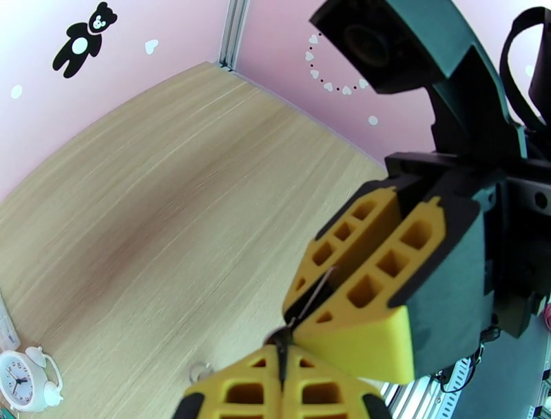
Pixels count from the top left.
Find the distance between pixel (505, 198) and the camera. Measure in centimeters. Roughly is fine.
8 cm.
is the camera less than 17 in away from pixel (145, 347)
Yes.
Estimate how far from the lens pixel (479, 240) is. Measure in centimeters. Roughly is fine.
7 cm.
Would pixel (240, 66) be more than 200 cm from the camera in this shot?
No.
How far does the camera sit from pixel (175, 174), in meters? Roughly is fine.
0.45 m.
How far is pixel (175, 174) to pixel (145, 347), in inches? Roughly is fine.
11 in.
